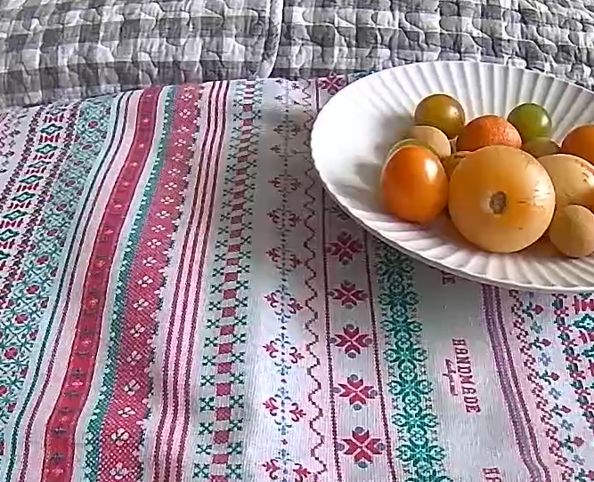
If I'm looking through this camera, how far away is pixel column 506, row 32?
It's roughly 46.4 cm from the lens.
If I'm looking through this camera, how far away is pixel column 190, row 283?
It's roughly 31.4 cm from the lens.
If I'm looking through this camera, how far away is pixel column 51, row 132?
It's roughly 43.6 cm from the lens.
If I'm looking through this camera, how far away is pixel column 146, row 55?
It's roughly 46.1 cm from the lens.
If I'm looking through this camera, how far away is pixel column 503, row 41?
It's roughly 46.2 cm from the lens.
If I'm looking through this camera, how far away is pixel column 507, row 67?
It's roughly 41.7 cm from the lens.
